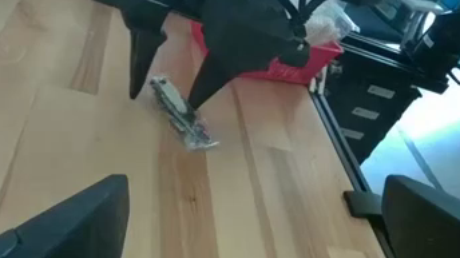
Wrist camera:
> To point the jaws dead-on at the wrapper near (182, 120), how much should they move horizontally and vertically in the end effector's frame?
Left 4.6 centimeters, then down 6.8 centimeters.
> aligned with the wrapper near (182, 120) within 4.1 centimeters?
No.
